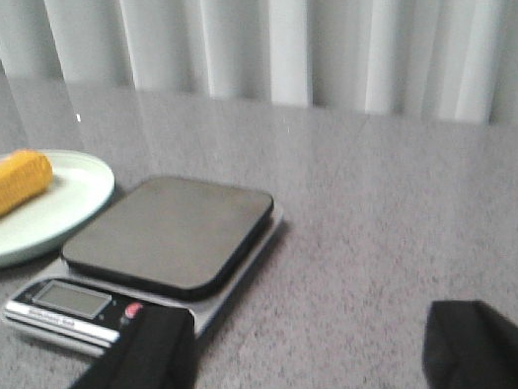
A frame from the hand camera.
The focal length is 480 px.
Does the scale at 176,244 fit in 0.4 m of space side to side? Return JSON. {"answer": true}
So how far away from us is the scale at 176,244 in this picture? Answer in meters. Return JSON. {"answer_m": 0.386}
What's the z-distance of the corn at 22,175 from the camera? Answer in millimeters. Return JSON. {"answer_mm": 493}
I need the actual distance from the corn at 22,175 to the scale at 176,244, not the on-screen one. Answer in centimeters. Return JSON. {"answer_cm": 21.8}
